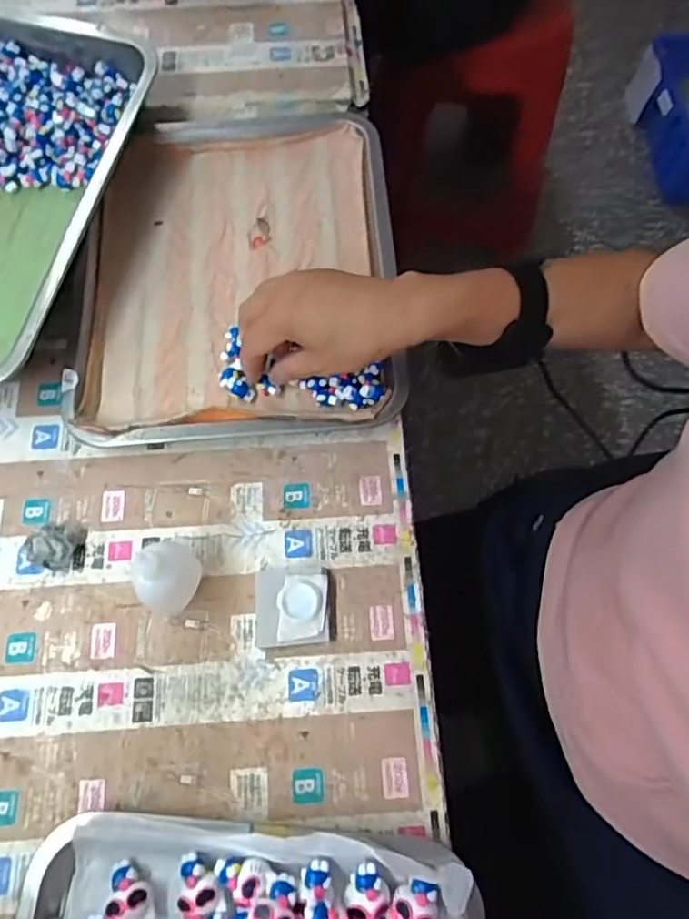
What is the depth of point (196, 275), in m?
0.498
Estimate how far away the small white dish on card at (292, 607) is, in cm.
41.9
